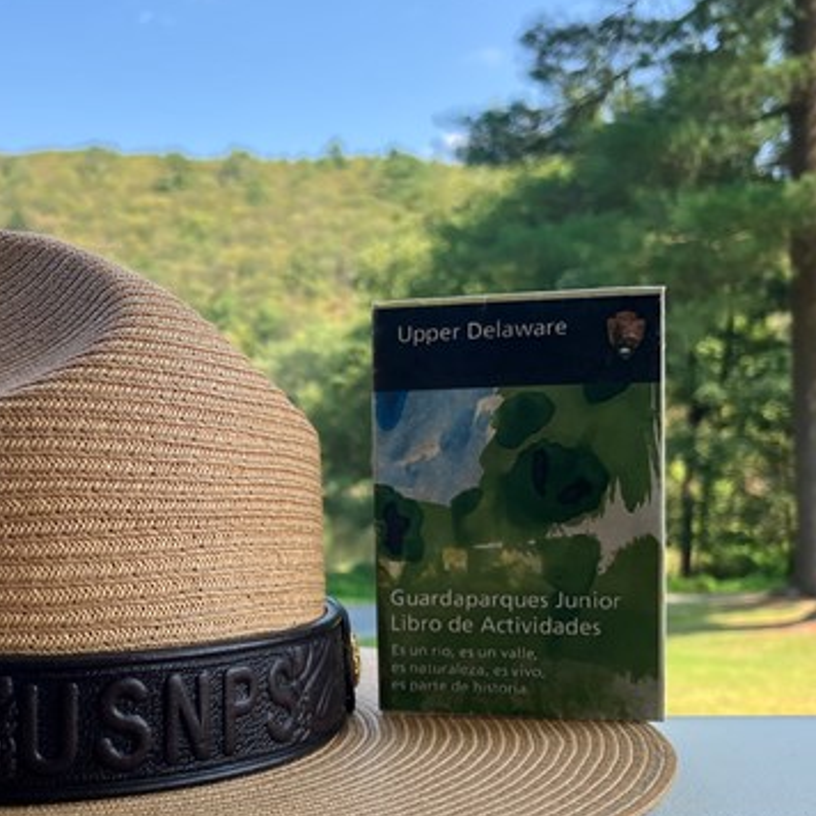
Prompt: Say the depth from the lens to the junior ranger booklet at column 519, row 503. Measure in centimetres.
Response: Approximately 52.5 cm

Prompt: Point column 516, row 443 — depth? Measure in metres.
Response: Approximately 0.523 m

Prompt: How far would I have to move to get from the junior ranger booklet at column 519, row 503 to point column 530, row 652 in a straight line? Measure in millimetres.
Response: Approximately 45 mm

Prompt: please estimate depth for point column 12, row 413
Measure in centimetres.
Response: Approximately 46.1 cm

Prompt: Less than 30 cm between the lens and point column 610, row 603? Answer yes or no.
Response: No

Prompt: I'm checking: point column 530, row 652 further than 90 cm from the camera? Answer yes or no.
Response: No

